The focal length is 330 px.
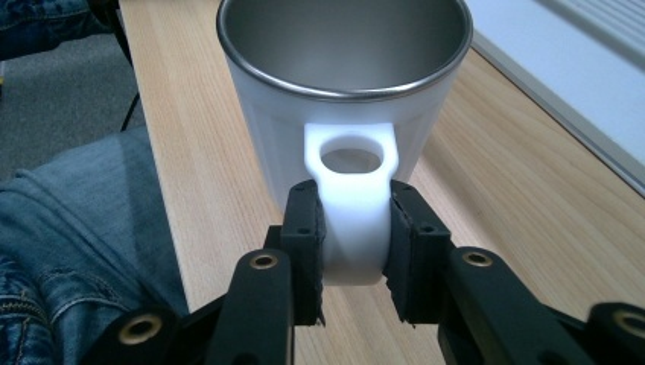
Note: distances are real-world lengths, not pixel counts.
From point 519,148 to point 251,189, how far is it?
0.555ft

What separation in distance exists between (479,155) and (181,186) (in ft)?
0.598

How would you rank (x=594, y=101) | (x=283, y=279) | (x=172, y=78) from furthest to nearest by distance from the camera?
(x=172, y=78) > (x=594, y=101) > (x=283, y=279)

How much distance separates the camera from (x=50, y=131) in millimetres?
1075

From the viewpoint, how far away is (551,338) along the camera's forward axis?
0.048m

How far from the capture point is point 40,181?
289 mm

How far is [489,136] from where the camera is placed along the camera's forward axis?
214mm

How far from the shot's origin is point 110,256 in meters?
0.262

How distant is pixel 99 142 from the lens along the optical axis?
13.15 inches

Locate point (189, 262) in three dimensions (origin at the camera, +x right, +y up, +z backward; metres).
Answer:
(-0.068, -0.041, -0.169)

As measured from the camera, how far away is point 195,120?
222 mm

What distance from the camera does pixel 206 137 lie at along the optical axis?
0.703 ft

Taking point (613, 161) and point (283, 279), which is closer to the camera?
point (283, 279)

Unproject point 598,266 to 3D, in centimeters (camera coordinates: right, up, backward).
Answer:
(14.2, -4.3, -16.8)

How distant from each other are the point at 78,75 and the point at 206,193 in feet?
4.549

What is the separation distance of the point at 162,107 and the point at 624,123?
11.72 inches

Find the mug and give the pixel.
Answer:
[344,84]

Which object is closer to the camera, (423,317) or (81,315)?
(423,317)
